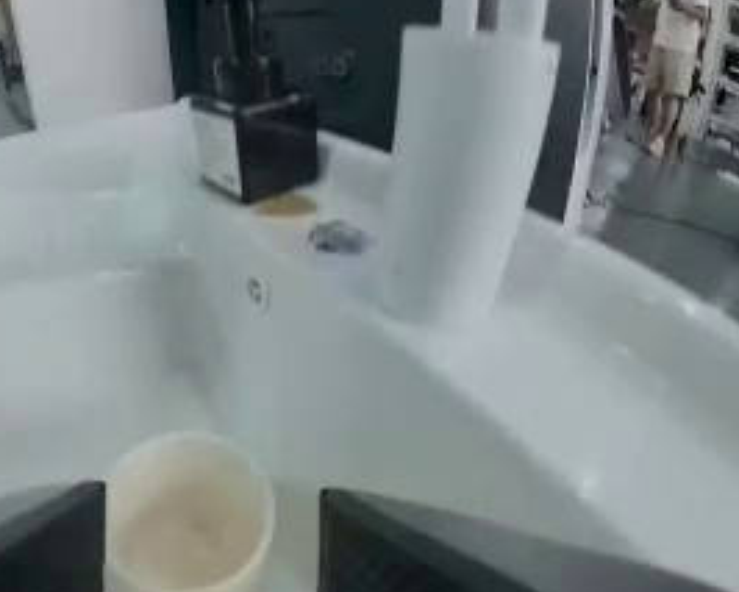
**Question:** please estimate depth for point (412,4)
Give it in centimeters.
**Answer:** 38.8

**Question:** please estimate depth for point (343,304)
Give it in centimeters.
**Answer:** 21.5

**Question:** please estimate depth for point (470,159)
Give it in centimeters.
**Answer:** 15.6

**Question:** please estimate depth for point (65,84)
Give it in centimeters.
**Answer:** 48.2

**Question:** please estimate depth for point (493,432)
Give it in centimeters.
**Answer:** 16.5

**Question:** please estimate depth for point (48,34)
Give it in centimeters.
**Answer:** 42.7

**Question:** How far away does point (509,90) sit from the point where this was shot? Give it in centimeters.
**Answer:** 14.0

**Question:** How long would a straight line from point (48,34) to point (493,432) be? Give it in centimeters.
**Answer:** 71.4

